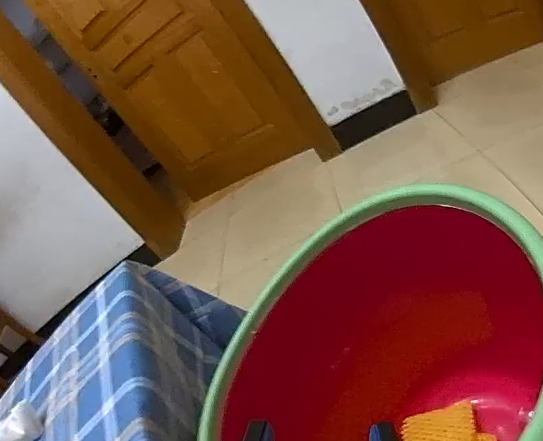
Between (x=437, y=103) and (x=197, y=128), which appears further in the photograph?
(x=197, y=128)

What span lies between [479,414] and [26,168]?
1.994 meters

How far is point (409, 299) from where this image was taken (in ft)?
1.099

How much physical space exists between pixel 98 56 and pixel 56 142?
50.8 cm

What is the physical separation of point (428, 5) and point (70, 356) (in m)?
1.859

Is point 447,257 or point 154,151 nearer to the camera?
point 447,257

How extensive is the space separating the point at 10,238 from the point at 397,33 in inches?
79.51

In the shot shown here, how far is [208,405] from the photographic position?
0.270 metres

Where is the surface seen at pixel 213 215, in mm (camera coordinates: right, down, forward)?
(-279, -32, 2034)

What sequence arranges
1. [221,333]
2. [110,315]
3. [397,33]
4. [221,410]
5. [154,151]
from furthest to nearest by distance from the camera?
1. [154,151]
2. [397,33]
3. [221,333]
4. [110,315]
5. [221,410]

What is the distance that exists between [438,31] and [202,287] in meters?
1.488

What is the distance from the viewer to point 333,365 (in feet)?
1.150

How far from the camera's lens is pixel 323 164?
1.747m

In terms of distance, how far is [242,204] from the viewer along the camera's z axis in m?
1.902

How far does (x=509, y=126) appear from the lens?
4.058 feet

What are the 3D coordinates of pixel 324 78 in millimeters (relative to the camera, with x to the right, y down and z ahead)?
(191, -566, 1593)

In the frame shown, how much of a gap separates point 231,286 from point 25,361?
1.806 meters

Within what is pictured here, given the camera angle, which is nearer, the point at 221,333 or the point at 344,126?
the point at 221,333

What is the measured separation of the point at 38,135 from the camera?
5.449 ft

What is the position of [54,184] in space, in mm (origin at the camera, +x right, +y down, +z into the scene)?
(-1011, -219, 1792)

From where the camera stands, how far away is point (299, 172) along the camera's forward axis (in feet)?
6.003

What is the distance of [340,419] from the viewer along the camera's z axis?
35.4 centimetres

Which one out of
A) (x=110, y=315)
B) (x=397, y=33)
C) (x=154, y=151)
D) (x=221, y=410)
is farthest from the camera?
(x=154, y=151)
